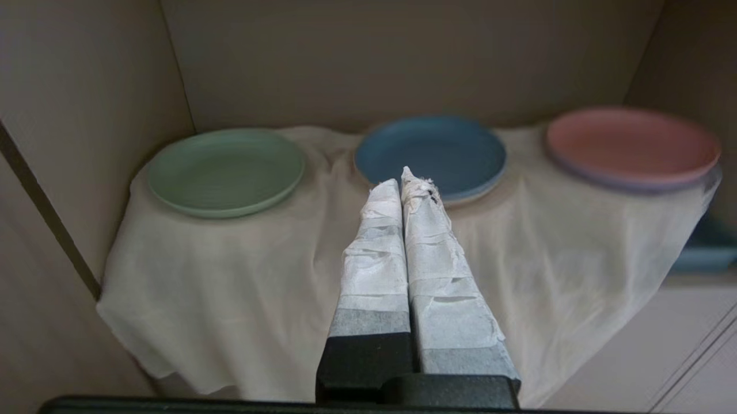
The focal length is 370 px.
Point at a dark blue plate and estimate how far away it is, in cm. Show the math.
Pixel: (431, 156)
Opposite edges: (364, 138), (502, 170)
Size in the image = √((502 - 364)² + (170 - 138)²) = 142 px
Real size ≈ 19.2 cm
Depth = focal length · real size / size in the image = 370 · 19.2 / 142 = 50.0 cm
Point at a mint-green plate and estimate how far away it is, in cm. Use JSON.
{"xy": [225, 170], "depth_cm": 52.0}
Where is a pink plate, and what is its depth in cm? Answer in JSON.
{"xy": [633, 145], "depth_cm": 54.3}
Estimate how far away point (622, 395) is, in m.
0.63
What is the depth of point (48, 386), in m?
0.52
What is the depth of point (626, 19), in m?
0.61
